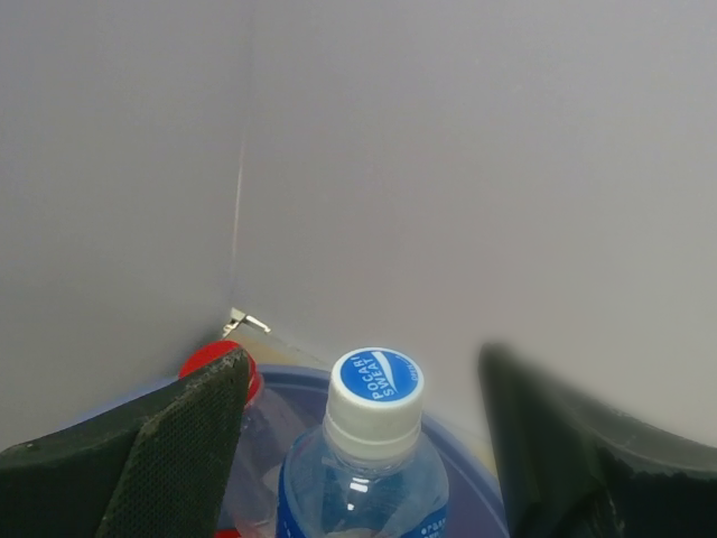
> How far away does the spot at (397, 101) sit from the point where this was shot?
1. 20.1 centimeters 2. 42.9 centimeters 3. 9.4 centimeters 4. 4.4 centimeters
2
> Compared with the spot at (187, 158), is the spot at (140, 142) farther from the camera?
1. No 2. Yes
1
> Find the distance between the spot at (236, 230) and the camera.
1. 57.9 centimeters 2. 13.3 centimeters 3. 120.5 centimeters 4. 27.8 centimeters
1
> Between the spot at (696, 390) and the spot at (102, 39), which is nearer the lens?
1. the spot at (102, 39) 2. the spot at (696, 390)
1
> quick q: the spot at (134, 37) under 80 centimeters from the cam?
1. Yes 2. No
1
